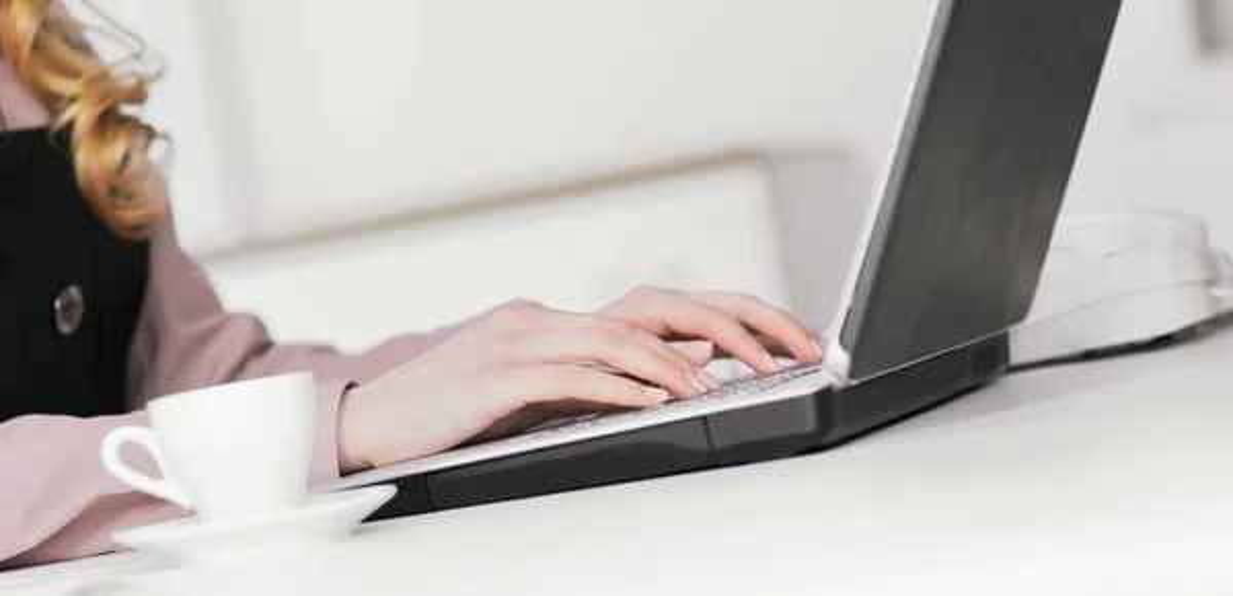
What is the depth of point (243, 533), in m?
1.230
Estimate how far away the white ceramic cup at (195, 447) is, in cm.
127.8
